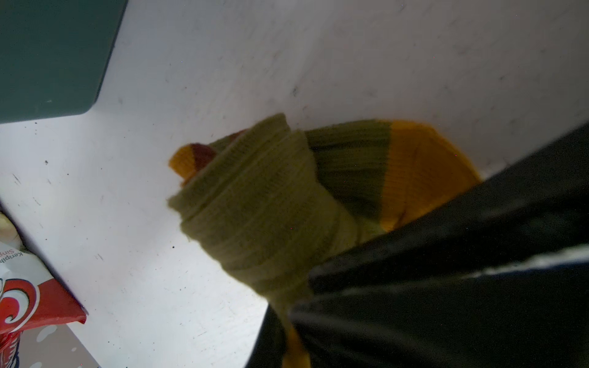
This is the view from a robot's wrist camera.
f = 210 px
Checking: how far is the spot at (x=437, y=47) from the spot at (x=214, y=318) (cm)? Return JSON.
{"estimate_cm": 23.0}
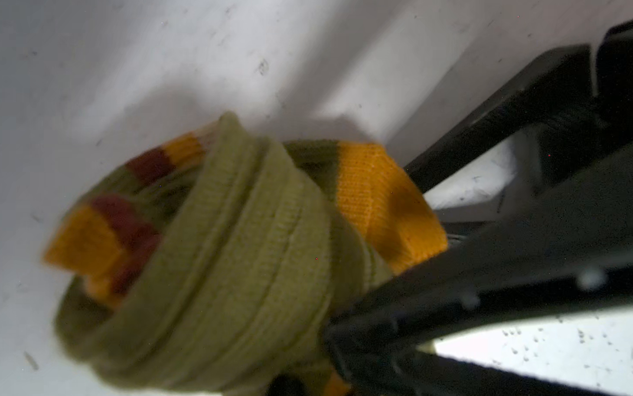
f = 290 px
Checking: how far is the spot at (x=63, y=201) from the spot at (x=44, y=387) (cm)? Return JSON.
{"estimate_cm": 7.1}
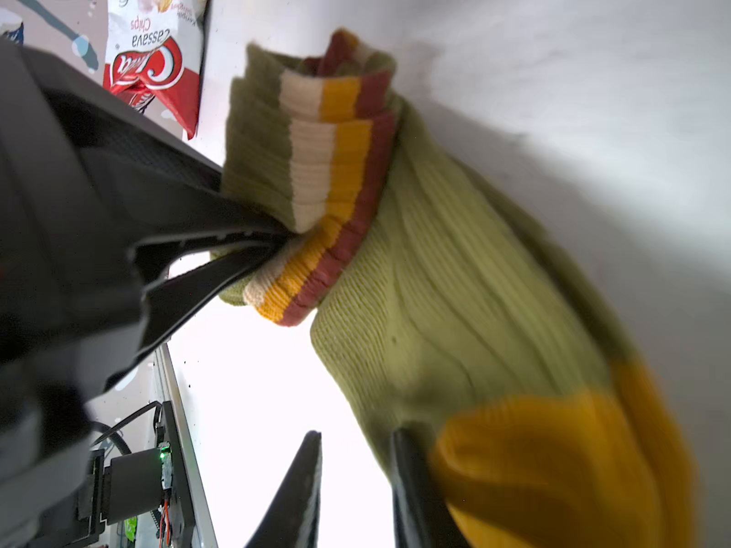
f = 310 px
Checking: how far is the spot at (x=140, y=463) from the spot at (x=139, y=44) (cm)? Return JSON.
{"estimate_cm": 48.9}
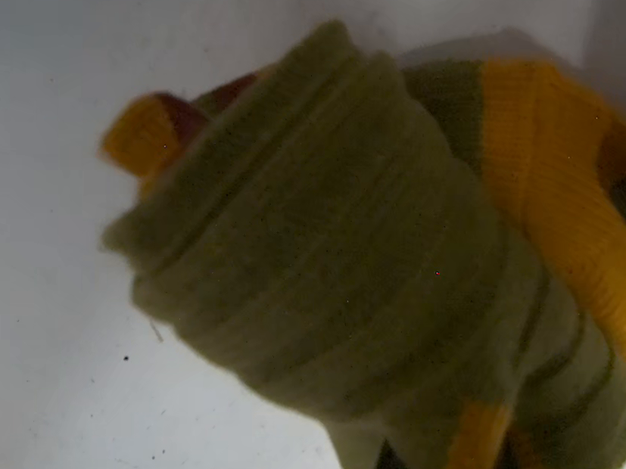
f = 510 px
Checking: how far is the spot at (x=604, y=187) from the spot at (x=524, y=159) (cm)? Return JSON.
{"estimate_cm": 1.6}
